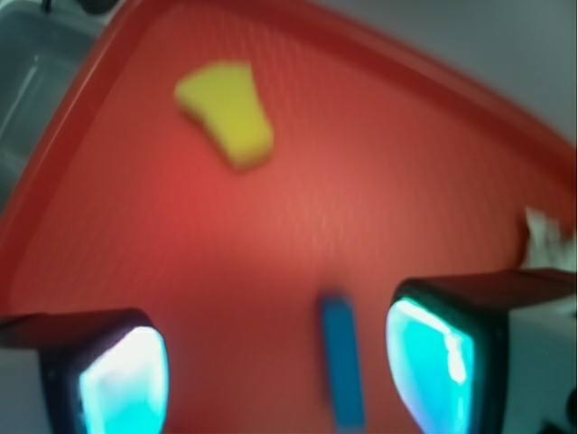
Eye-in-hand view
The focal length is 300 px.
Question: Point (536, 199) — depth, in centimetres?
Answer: 18.8 cm.

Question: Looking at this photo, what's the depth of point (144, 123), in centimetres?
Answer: 20.9 cm.

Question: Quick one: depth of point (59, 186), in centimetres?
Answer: 20.8 cm.

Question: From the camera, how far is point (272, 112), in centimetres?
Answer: 20.5 cm.

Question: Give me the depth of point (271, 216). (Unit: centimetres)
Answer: 19.8 cm.

